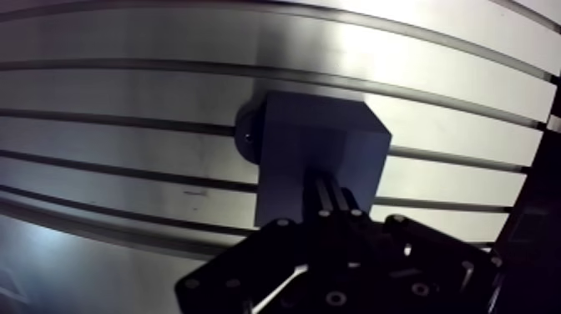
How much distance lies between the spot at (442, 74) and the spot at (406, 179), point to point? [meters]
0.097
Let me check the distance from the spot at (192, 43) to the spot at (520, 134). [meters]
0.307
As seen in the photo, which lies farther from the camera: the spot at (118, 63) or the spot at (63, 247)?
spot at (63, 247)
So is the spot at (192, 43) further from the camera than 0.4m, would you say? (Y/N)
N
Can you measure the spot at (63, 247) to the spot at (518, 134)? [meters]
0.502
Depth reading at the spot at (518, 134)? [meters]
0.240
